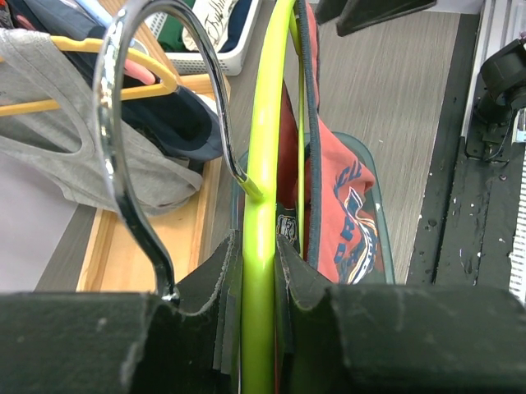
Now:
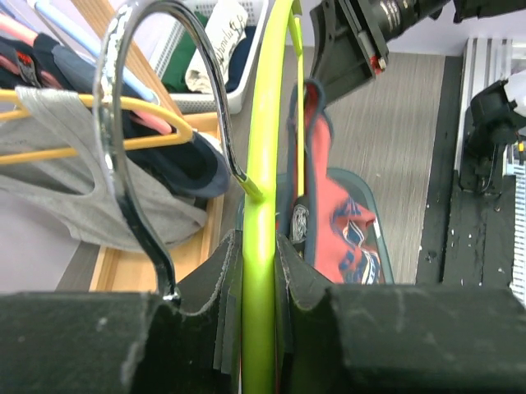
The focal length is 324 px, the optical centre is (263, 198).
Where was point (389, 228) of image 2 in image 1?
[389, 196]
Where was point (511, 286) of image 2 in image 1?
[511, 256]
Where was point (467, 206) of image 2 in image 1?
[471, 174]
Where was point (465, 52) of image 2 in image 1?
[482, 10]
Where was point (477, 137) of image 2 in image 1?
[487, 102]
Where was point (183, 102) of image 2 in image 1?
[180, 62]
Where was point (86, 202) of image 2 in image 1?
[75, 160]
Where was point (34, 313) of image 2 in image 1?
on the gripper
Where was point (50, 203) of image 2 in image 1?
[39, 162]
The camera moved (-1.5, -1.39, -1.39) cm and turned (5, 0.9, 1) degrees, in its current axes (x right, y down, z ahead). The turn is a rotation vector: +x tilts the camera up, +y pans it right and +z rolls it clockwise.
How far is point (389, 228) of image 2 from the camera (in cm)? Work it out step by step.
Match in image 1: (389, 196)
Lens distortion: small
Corrected for the turn = (389, 196) rotated by (-5, -0.9, -1) degrees = (384, 222)
Disparity in y = 222 - 228 = -6 px, too small to triangulate
Depth ≈ 61.3 cm
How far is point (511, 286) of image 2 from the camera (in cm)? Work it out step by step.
Match in image 1: (511, 256)
Lens distortion: small
Corrected for the turn = (511, 256) rotated by (-5, -0.9, -1) degrees = (509, 280)
Disparity in y = 280 - 286 = -6 px, too small to triangulate
Depth ≈ 52.8 cm
